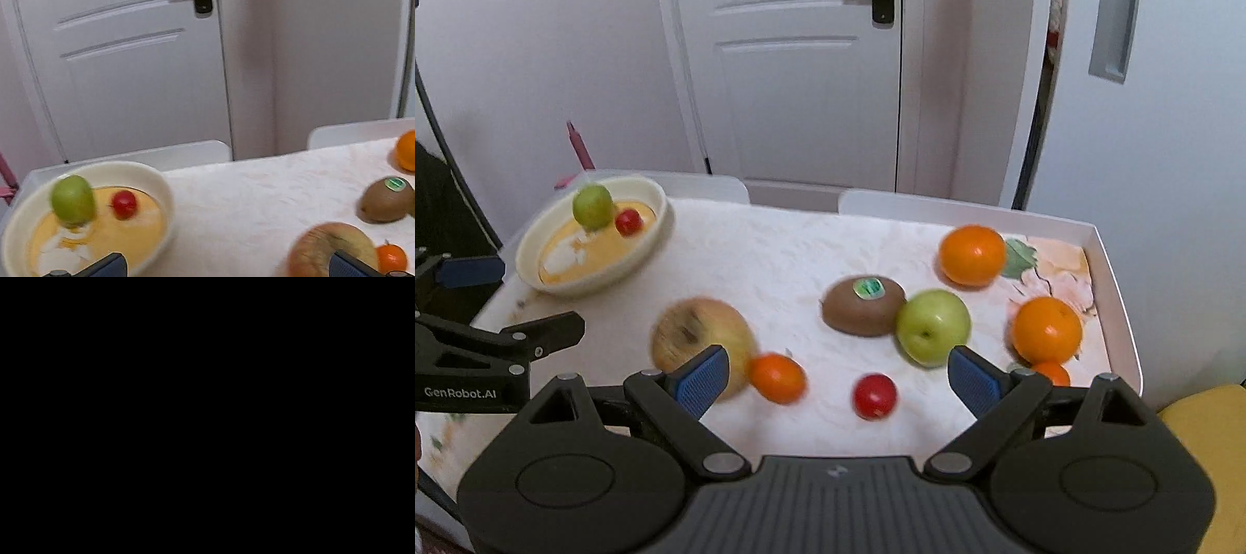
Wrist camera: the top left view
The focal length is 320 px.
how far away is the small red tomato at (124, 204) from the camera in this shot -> Looks like 337 mm.
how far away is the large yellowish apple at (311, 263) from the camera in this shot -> Looks like 219 mm.
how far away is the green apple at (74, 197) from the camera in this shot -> Looks like 319 mm.
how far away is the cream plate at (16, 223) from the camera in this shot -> Looks like 314 mm.
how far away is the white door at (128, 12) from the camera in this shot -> Looks like 1028 mm.
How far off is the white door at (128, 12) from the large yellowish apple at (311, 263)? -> Straight line: 1139 mm.
